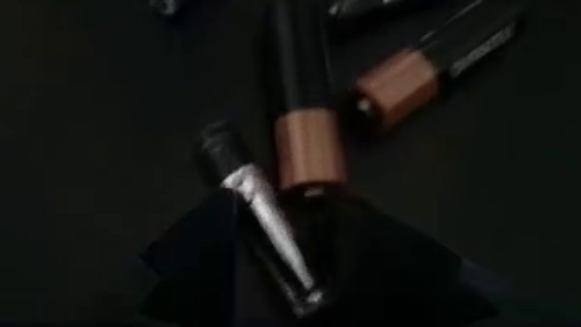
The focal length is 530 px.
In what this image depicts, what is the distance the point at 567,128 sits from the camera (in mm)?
132

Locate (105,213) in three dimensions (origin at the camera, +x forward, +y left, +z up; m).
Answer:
(0.109, 0.039, -0.011)

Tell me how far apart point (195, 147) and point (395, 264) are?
0.056 metres

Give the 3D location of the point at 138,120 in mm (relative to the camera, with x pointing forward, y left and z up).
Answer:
(117, 35, 10)

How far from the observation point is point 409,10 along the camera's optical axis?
0.136m

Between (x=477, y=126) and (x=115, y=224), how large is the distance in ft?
0.278

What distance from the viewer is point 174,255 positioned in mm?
75

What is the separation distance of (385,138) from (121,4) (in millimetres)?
72

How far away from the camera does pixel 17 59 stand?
118 mm

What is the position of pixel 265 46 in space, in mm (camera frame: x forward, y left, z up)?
(122, 6, 27)

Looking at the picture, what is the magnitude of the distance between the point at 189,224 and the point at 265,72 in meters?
0.048

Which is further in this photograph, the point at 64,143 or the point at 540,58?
the point at 540,58

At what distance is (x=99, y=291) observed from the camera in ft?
0.339

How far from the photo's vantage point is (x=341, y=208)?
9.9 centimetres

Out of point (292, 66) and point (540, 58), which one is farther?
point (540, 58)

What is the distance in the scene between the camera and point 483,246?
0.388ft

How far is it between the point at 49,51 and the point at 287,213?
2.69 inches

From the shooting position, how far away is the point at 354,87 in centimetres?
12.1

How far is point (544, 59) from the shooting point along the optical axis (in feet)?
0.453
